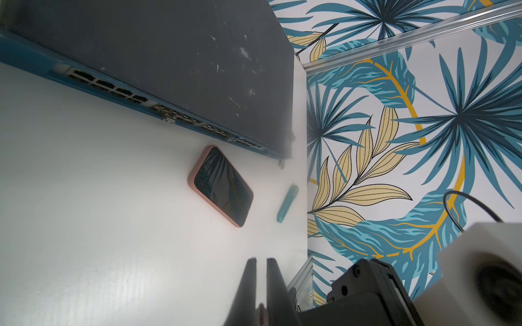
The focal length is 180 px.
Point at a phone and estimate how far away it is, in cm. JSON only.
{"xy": [221, 185], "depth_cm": 29.7}
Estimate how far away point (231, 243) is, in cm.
32.9
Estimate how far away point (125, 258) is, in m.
0.188
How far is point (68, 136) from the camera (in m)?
0.154
